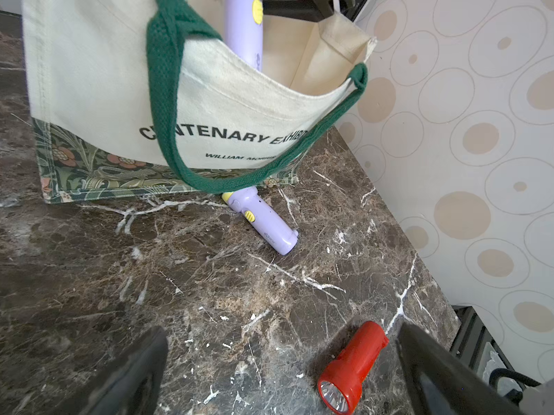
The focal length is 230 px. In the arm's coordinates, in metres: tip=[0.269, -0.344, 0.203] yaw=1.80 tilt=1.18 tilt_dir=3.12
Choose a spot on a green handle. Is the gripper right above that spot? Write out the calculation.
Green handle: at (175, 23)
Where the gripper would land: (183, 369)
Gap right in the image ≈ -0.077 m
Gap up in the image ≈ 0.116 m
Image right, in the arm's axes = (cos(yaw), sin(yaw)) = (cos(1.80), sin(1.80)) = (-0.227, 0.974)
Image up, in the arm's axes = (-sin(yaw), cos(yaw)) = (-0.974, -0.227)
Move = gap right × image right + gap up × image up = -0.077 × (-0.227, 0.974) + 0.116 × (-0.974, -0.227) = (-0.096, -0.101) m
New position = tip + move = (0.269, -0.344) + (-0.096, -0.101) = (0.173, -0.445) m
Distance to move = √((-0.096)² + (-0.101)²) = 0.139 m
Lined up (within 0.02 m)? 0.139 ≥ 0.02, so no
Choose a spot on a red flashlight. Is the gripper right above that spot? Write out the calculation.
Red flashlight: at (346, 372)
Where the gripper would land: (183, 369)
Gap right in the image ≈ 0.173 m
Gap up in the image ≈ 0.000 m
Image right, in the arm's axes = (cos(yaw), sin(yaw)) = (cos(1.80), sin(1.80)) = (-0.227, 0.974)
Image up, in the arm's axes = (-sin(yaw), cos(yaw)) = (-0.974, -0.227)
Move = gap right × image right + gap up × image up = 0.173 × (-0.227, 0.974) + 0.000 × (-0.974, -0.227) = (-0.039, 0.169) m
New position = tip + move = (0.269, -0.344) + (-0.039, 0.169) = (0.230, -0.175) m
Distance to move = √((-0.039)² + 0.169²) = 0.173 m
Lined up (within 0.02 m)? 0.173 ≥ 0.02, so no
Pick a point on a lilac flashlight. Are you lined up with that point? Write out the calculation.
Lilac flashlight: at (244, 201)
Where the gripper would land: (183, 369)
Gap right in the image ≈ 0.030 m
Gap up in the image ≈ 0.181 m
Image right, in the arm's axes = (cos(yaw), sin(yaw)) = (cos(1.80), sin(1.80)) = (-0.227, 0.974)
Image up, in the arm's axes = (-sin(yaw), cos(yaw)) = (-0.974, -0.227)
Move = gap right × image right + gap up × image up = 0.030 × (-0.227, 0.974) + 0.181 × (-0.974, -0.227) = (-0.183, -0.012) m
New position = tip + move = (0.269, -0.344) + (-0.183, -0.012) = (0.086, -0.356) m
Distance to move = √((-0.183)² + (-0.012)²) = 0.183 m
Lined up (within 0.02 m)? 0.183 ≥ 0.02, so no
